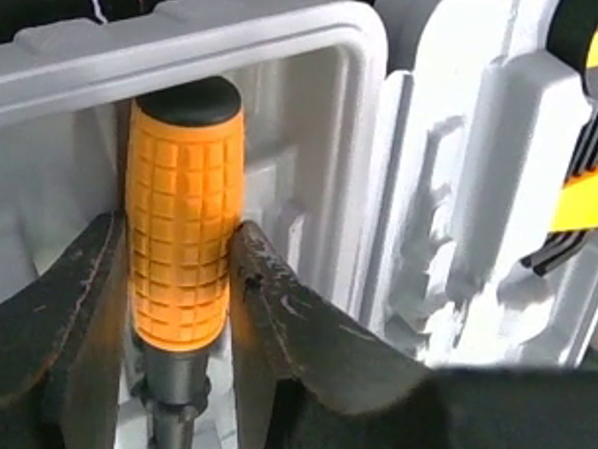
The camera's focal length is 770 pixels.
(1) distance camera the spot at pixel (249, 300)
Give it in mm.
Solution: about 105 millimeters
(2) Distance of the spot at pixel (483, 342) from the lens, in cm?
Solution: about 25.7 centimeters
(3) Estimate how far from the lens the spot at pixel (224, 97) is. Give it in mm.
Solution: about 131 millimeters
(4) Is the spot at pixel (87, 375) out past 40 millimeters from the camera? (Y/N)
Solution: Y
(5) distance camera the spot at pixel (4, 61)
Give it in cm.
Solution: about 10.4 centimeters
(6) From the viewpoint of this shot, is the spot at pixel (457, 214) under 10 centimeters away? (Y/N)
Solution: N
